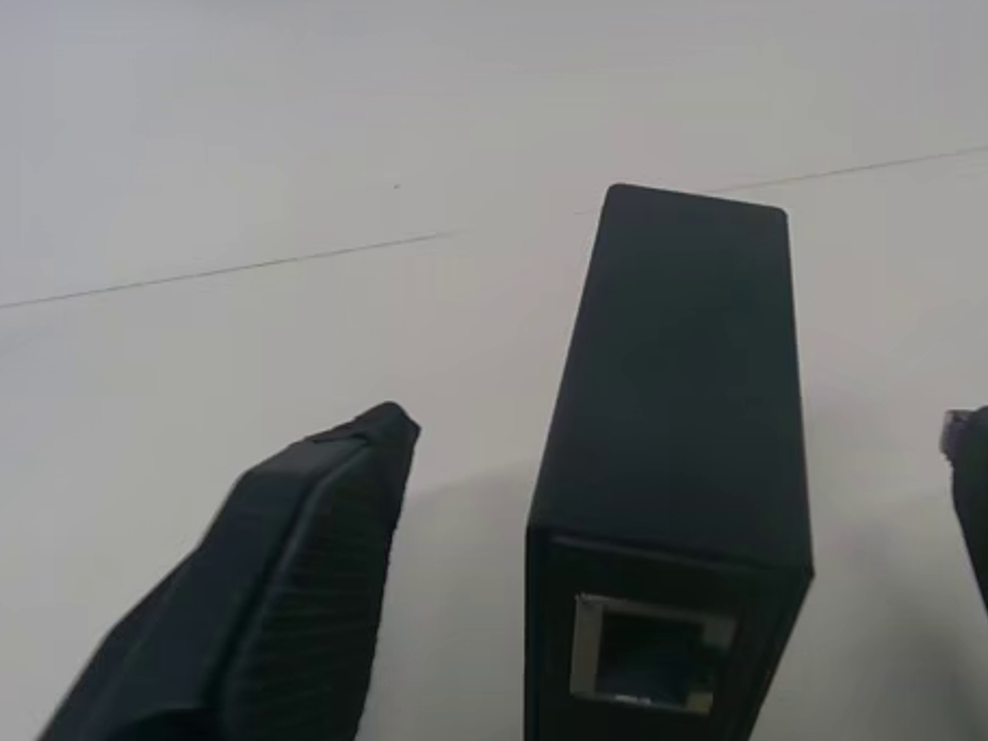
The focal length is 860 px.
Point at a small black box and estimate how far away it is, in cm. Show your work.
Location: (674, 492)
Edge pixels: (531, 510), (812, 552)
Size in the image = sqrt((812 - 531)^2 + (552 - 510)^2) = 284 px
Real size: about 2.2 cm
Depth = focal length * real size / size in the image = 860 * 2.2 / 284 = 6.7 cm
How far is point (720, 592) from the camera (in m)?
0.07
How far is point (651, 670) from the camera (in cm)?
7.4
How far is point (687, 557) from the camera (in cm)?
6.6
